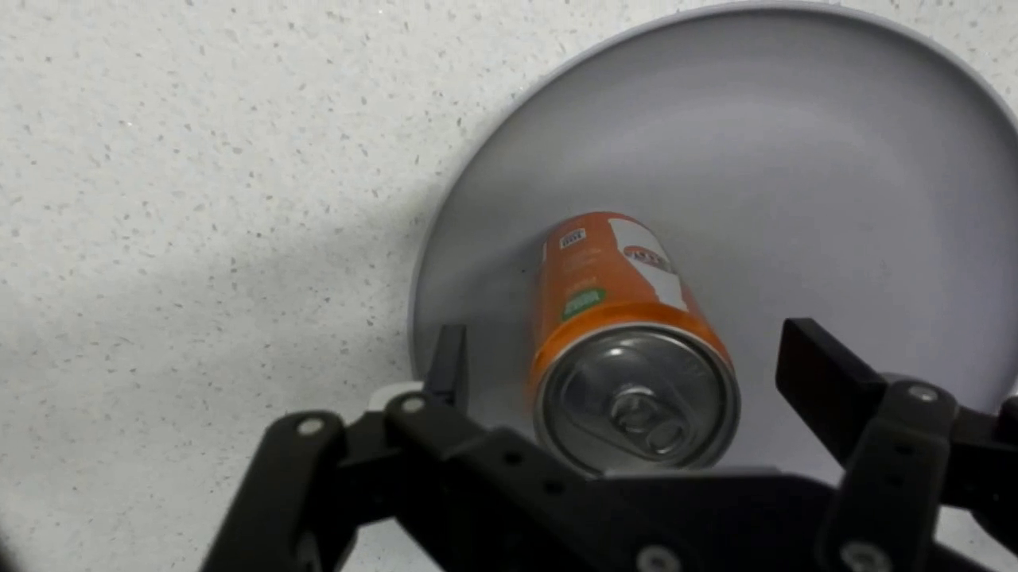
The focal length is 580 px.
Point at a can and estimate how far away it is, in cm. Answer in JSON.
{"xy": [631, 386], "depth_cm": 15.0}
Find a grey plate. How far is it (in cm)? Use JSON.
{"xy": [772, 125], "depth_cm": 22.5}
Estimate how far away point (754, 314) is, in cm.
25.5
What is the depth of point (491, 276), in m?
0.25
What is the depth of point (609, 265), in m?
0.18
